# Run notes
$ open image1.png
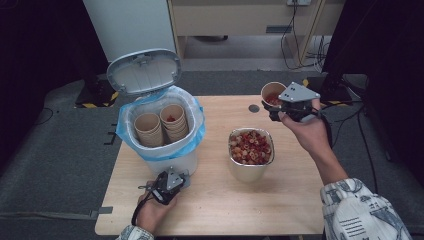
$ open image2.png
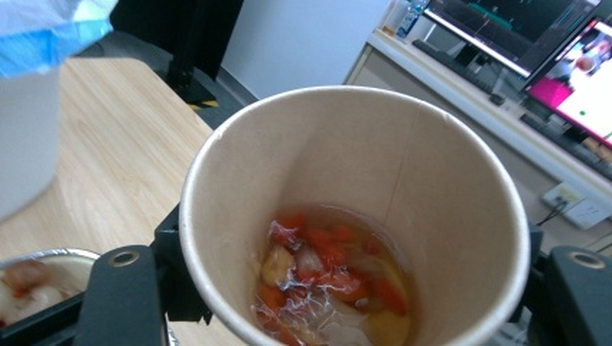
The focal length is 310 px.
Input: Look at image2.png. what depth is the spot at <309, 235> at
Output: Its depth is about 13.3 cm.
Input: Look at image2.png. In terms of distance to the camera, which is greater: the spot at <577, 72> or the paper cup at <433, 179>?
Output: The spot at <577, 72> is farther.
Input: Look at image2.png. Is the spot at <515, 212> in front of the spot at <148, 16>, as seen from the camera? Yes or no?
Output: yes
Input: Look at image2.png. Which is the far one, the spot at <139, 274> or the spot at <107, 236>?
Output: It would be the spot at <107, 236>.
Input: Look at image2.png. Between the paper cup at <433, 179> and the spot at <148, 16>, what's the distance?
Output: Close to 174.5 cm.
